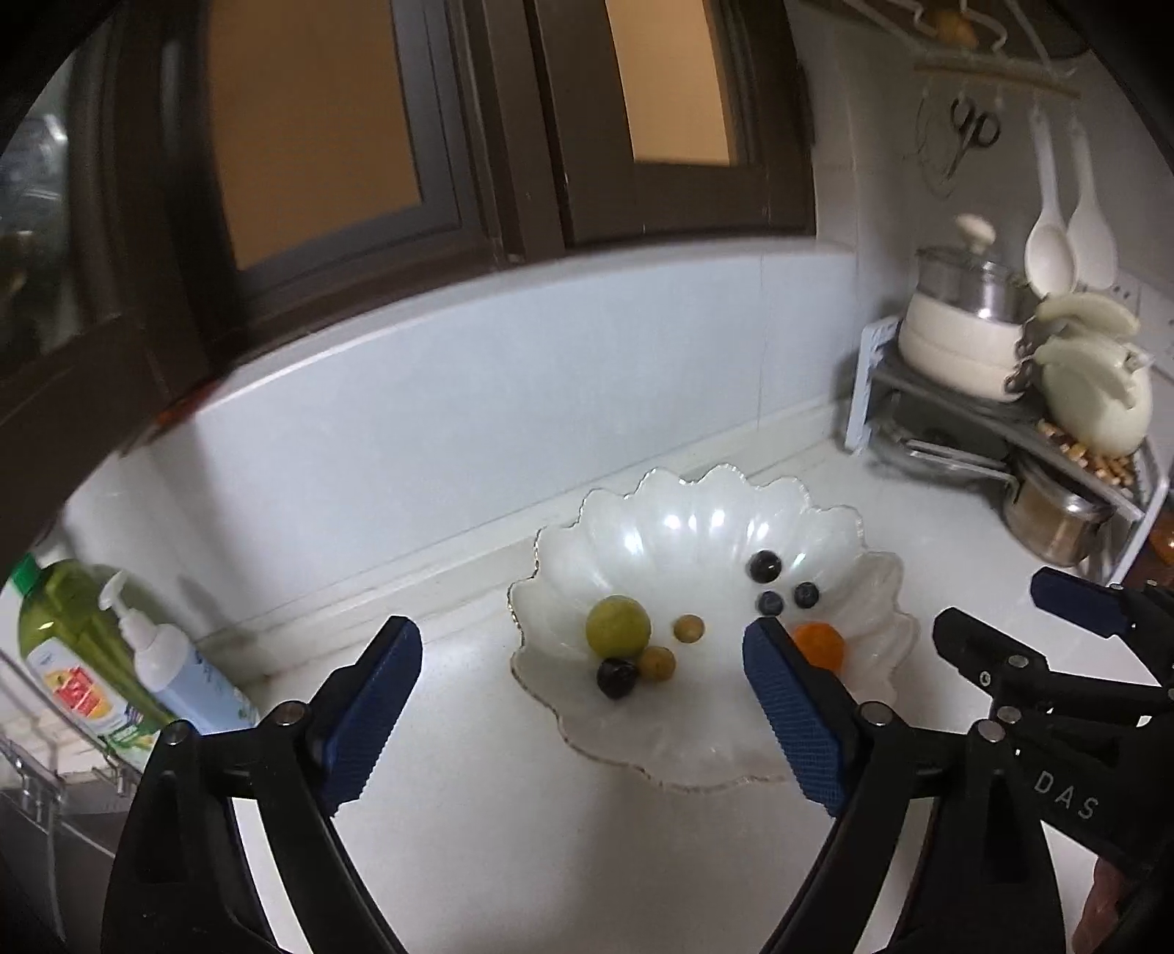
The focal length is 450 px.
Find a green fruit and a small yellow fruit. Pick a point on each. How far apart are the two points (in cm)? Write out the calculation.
Green fruit: pixel (617, 621), depth: about 30.3 cm
Small yellow fruit: pixel (658, 664), depth: about 28.9 cm
Offset across the image: about 3.9 cm
Depth offset = 30.3 - 28.9 = 1.4 cm
Distance = sqrt(offset across the image^2 + depth offset^2) = sqrt(3.9^2 + 1.4^2) = 4.1 cm
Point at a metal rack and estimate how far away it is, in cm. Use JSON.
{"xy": [882, 372], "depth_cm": 40.2}
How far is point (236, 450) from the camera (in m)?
0.255
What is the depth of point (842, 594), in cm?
30.3
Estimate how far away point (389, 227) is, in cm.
34.5
